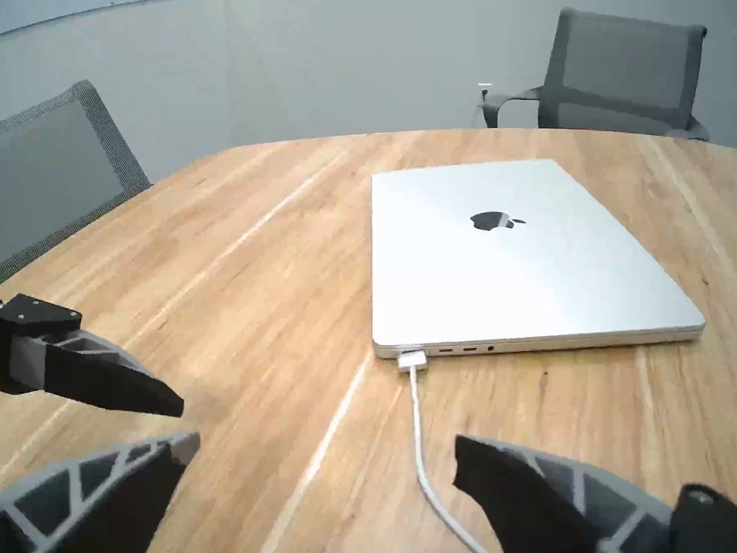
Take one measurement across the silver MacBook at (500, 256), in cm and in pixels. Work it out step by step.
Real span: about 21.6 cm
Endpoints: (372, 265), (643, 248)
Apparent span = sqrt((643 - 372)^2 + (265 - 248)^2) = 272 px
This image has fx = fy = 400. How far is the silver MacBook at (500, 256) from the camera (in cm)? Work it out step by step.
Distance from the camera = focal length * real span / apparent span = 400 * 21.6 / 272 = 31.8 cm
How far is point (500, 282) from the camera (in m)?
0.281
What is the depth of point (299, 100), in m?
2.396
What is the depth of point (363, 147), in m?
0.636
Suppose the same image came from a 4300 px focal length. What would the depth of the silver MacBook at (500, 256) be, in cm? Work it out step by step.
Distance from the camera = focal length * real span / apparent span = 4300 * 21.6 / 272 = 341.5 cm
